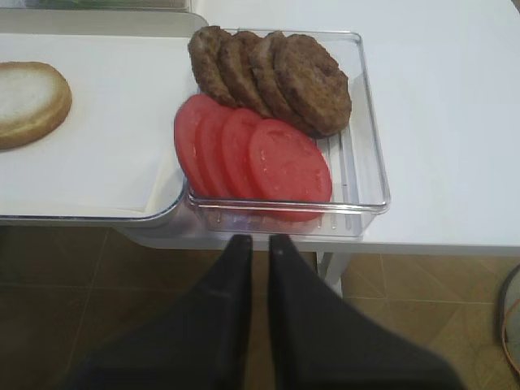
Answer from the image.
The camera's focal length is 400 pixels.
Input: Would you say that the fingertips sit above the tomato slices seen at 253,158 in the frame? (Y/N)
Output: N.
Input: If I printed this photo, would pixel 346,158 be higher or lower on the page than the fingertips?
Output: Higher.
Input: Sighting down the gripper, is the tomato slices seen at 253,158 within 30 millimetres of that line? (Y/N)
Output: Y.
